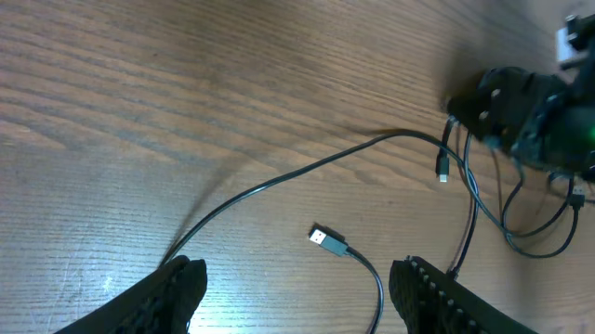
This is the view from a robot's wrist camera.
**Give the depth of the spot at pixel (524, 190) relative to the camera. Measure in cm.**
40 cm

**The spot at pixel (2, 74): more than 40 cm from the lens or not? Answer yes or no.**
No

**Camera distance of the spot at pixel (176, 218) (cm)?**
24 cm

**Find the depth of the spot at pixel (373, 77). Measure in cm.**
30 cm

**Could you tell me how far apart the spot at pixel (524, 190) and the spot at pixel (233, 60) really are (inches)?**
16 in

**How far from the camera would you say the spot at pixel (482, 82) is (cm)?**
29 cm

